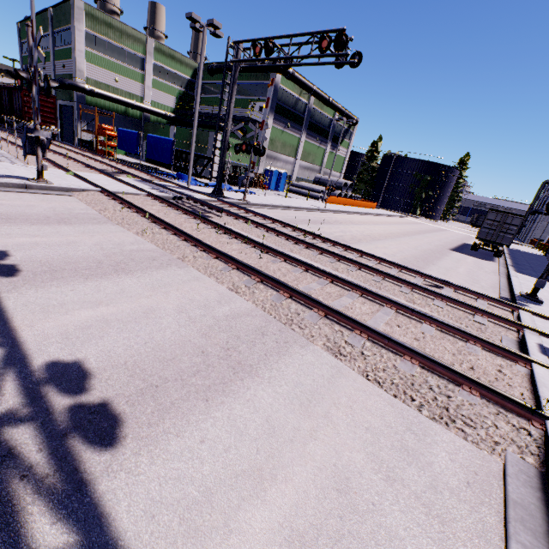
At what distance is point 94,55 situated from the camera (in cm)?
3253

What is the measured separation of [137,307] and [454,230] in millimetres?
55647

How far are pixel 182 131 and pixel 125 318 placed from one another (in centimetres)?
3611

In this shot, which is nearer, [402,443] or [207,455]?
[207,455]

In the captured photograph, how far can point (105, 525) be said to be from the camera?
2.04m

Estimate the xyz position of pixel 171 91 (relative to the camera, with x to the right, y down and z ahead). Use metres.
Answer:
(-15.20, -26.94, 40.38)

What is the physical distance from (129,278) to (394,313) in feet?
20.1

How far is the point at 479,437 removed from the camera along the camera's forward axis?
3607 mm

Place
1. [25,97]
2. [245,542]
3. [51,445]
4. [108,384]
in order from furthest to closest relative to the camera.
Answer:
1. [25,97]
2. [108,384]
3. [51,445]
4. [245,542]

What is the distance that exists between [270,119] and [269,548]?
40165 millimetres

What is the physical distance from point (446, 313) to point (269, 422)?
265 inches

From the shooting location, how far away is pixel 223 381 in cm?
362

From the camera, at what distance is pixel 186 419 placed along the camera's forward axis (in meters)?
2.98

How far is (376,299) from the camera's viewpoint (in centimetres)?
716

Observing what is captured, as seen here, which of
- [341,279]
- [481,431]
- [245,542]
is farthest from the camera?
[341,279]

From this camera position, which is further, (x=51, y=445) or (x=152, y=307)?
(x=152, y=307)

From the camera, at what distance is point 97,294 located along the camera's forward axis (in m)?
4.88

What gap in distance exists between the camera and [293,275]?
25.5ft

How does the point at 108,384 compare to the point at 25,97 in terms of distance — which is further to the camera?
the point at 25,97

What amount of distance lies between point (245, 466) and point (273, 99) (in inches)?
1572

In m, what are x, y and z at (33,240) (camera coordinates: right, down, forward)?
(-5.61, -0.79, 6.39)

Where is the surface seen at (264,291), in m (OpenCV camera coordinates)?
(-0.23, 0.39, 6.35)

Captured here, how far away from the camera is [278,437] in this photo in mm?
3033
